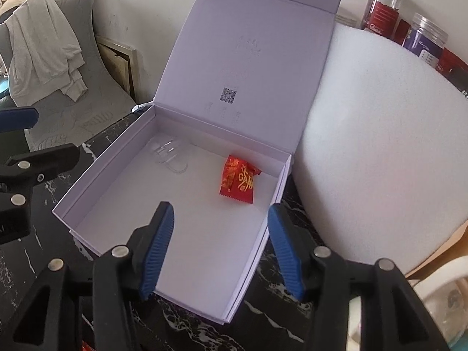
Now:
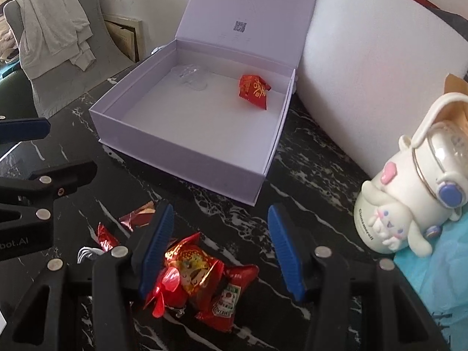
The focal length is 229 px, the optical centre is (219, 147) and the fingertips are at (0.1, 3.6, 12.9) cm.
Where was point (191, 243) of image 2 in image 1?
out of view
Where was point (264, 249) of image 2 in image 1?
out of view
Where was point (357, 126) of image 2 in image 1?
[353, 236]
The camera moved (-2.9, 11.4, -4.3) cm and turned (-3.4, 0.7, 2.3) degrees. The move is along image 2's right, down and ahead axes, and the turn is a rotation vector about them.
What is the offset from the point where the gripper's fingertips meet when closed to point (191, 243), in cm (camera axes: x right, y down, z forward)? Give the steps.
Match in image 1: out of view, so can't triangulate
Estimated depth ≈ 19.0 cm
Right of the camera ≈ -2.5 cm
Down from the camera ≈ 8.6 cm
Offset = (right, down, depth) - fingertips = (-2.5, 8.6, 19.0) - (0.1, 3.6, 12.9) = (-2.6, 5.0, 6.1) cm
If I closed now, would that point be between the fingertips? no
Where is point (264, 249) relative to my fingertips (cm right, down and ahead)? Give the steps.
Match in image 1: out of view, so can't triangulate
Estimated depth ≈ 21.6 cm
Right of the camera ≈ 4.6 cm
Down from the camera ≈ 10.6 cm
Offset = (right, down, depth) - fingertips = (4.6, 10.6, 21.6) - (0.1, 3.6, 12.9) = (4.5, 7.0, 8.7) cm
If I closed now, would that point be between the fingertips? no
